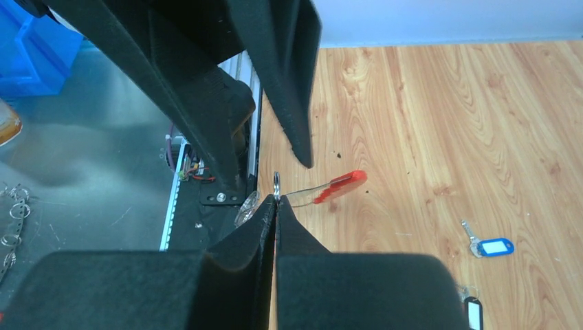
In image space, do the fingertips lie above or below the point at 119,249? The fingertips appear above the point at 119,249 in the frame.
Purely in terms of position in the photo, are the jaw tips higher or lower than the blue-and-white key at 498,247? The jaw tips are higher in the photo.
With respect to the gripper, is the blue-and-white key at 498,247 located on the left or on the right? Right, that's it.
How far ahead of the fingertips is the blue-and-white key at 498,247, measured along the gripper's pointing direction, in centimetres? Something like 9.0 cm.
